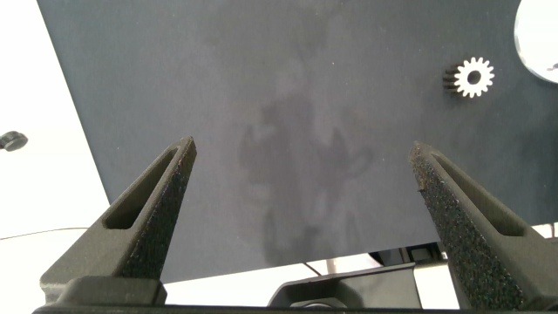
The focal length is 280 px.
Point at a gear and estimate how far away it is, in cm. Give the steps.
Location: (467, 78)
Edge pixels: (469, 61), (469, 96)
Size in the image = 96 - 61 = 35 px
Real size ≈ 3.8 cm
Depth = focal length × real size / size in the image = 280 × 3.8 / 35 = 30.4 cm
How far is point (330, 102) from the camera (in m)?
0.343
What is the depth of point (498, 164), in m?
0.352
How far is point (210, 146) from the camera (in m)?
0.359
